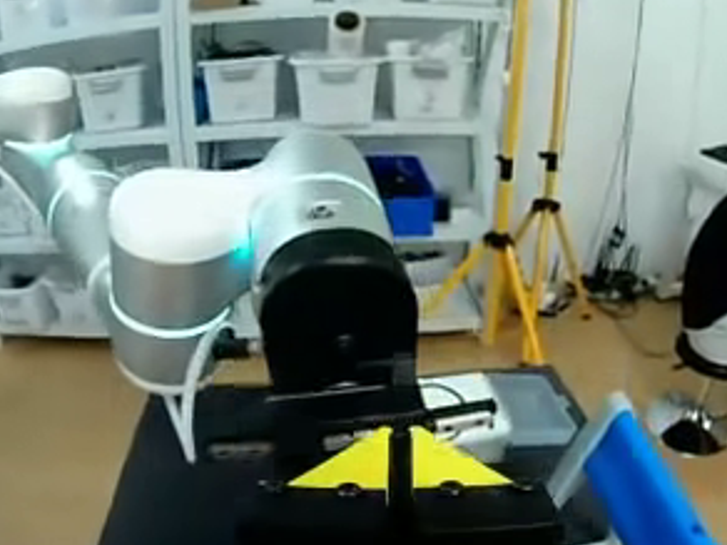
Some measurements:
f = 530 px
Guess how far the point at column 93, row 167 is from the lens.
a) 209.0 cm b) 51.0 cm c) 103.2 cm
b) 51.0 cm

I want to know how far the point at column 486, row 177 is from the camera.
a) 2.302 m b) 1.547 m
a) 2.302 m

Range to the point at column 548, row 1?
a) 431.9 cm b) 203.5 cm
b) 203.5 cm

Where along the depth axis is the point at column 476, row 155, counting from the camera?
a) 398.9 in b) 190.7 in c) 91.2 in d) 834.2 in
c) 91.2 in

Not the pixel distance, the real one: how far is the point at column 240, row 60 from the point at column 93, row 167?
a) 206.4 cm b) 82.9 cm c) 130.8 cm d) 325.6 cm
c) 130.8 cm

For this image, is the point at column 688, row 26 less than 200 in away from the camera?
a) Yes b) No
a) Yes

